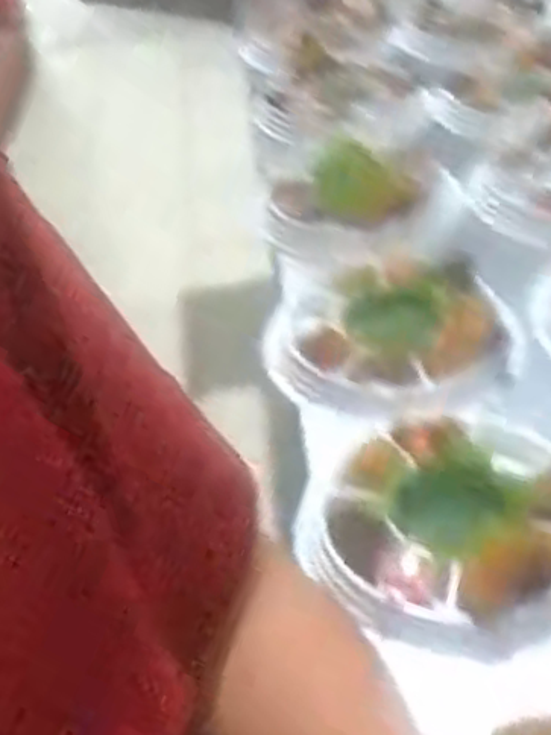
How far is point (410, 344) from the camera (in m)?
0.887
